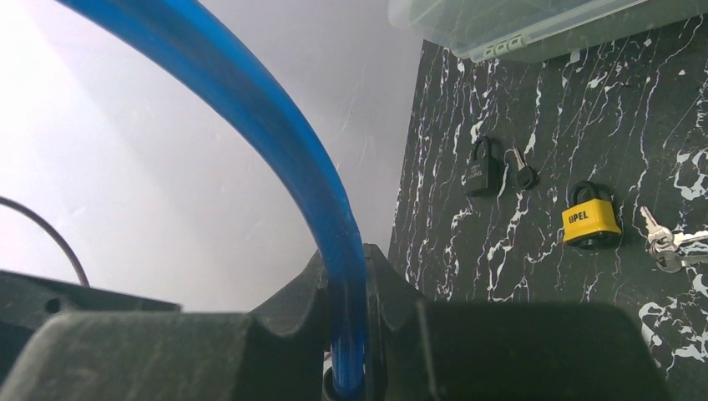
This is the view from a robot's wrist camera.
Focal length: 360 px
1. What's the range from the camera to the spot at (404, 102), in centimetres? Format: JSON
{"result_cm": 85.1}
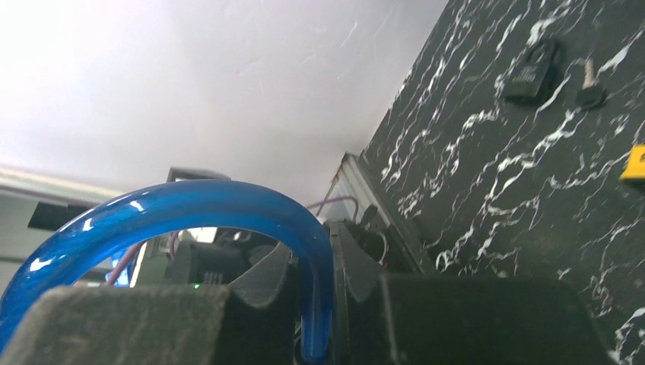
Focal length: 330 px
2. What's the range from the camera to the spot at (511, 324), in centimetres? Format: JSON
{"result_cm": 3.1}
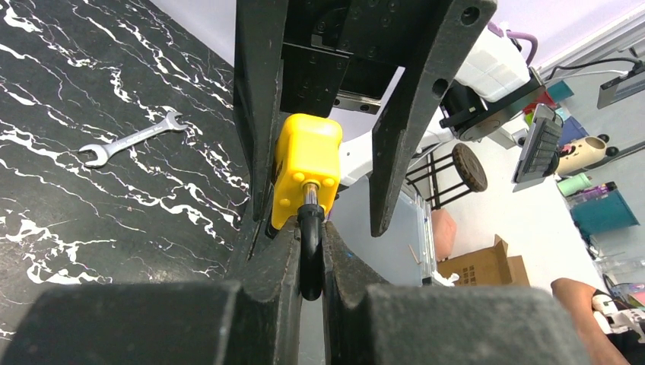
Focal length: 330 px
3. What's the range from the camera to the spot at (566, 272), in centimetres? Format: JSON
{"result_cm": 203.6}
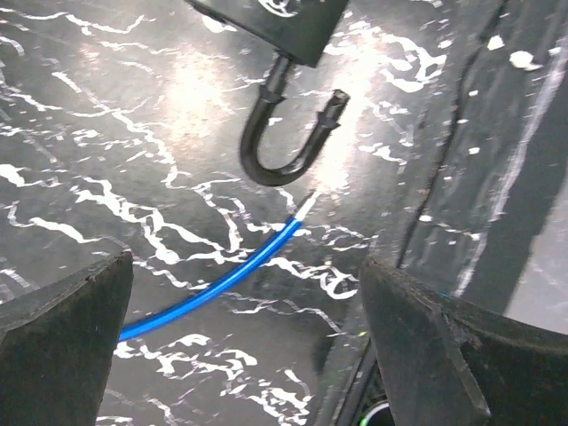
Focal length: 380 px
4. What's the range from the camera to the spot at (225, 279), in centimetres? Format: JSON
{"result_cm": 35.9}
